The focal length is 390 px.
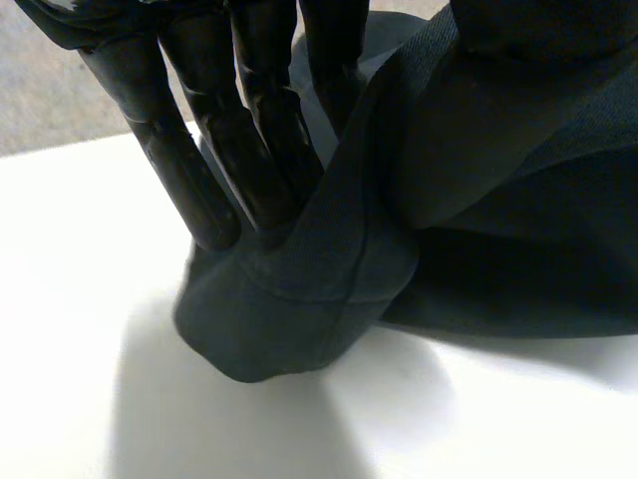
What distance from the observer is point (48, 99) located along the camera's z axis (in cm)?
54.9

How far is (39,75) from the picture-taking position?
0.535 metres

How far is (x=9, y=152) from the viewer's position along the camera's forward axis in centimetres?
55.5

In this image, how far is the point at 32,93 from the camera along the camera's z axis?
0.539m

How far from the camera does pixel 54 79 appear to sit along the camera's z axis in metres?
0.543

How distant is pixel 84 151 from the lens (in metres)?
0.522

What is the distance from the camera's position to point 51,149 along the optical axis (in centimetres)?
57.2

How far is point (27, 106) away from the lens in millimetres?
544

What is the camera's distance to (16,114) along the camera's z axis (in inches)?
21.37
